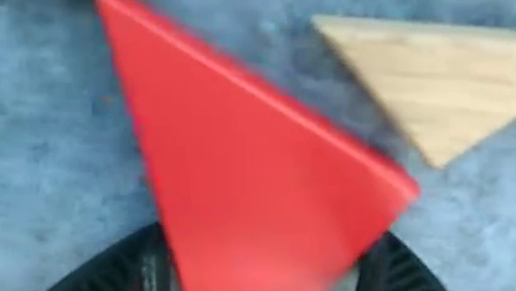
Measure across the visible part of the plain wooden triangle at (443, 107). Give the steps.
Actual size ≈ 2.4 cm
Edges: (439, 167), (450, 25)
Size in pixels = √((450 − 439)² + (167 − 25)²) = 142 px
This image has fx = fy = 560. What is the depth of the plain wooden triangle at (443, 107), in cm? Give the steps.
Depth = focal length × actual size / size in pixels = 560 × 2.4 / 142 = 9.5 cm
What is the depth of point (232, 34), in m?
0.094
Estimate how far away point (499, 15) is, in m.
0.092
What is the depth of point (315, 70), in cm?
9.7
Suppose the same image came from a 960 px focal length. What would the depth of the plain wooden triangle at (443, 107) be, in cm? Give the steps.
Depth = focal length × actual size / size in pixels = 960 × 2.4 / 142 = 16.2 cm
